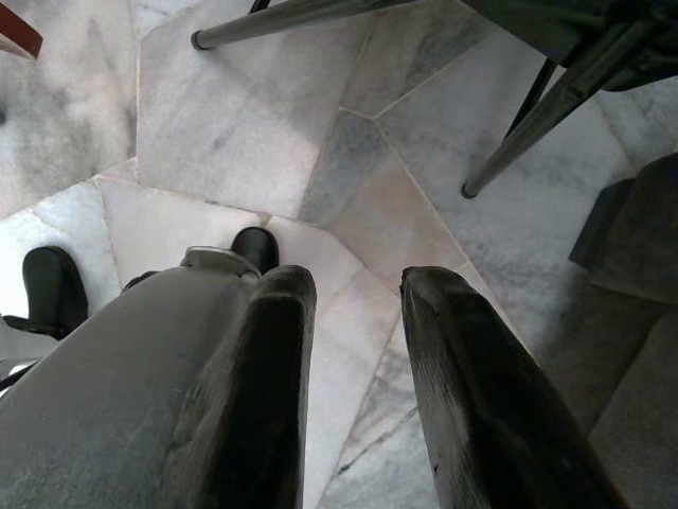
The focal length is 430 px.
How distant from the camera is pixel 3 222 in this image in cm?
60.3

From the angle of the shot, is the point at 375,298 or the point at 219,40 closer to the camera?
the point at 219,40

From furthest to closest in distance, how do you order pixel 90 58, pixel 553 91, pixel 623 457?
pixel 90 58 → pixel 623 457 → pixel 553 91

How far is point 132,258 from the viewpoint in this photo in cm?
62.0

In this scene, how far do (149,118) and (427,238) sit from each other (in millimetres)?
442

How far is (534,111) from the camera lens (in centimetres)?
35.7

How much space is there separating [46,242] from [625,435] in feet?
2.471

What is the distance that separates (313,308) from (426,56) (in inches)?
24.79

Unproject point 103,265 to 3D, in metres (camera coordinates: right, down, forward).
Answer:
(-0.342, 0.021, 0.618)

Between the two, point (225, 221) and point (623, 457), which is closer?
point (623, 457)

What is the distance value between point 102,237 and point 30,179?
12.5 centimetres

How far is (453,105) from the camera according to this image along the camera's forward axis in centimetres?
63.2

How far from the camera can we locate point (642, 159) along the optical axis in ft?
2.171

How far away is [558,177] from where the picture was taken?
65.8 cm

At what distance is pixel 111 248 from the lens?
61.7cm

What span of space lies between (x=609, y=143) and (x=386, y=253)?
39.4cm

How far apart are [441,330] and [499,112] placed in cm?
65.0

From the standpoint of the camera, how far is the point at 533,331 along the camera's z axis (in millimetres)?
679

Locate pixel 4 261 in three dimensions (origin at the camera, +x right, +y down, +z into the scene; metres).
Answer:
(-0.478, 0.014, 0.609)

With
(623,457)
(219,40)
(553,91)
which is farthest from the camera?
(219,40)

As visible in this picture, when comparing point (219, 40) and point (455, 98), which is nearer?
point (219, 40)

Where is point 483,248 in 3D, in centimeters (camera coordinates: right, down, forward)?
(22.7, -0.4, 65.9)

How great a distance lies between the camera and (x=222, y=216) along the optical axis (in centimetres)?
62.5
